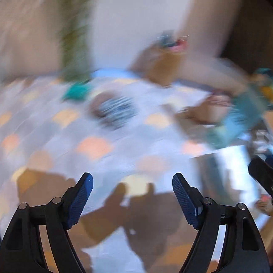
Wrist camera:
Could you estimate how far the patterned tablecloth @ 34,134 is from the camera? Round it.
19 centimeters

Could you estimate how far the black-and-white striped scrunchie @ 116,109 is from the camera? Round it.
23 centimeters

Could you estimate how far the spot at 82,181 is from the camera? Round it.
9 centimeters

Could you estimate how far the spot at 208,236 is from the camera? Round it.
4 centimeters

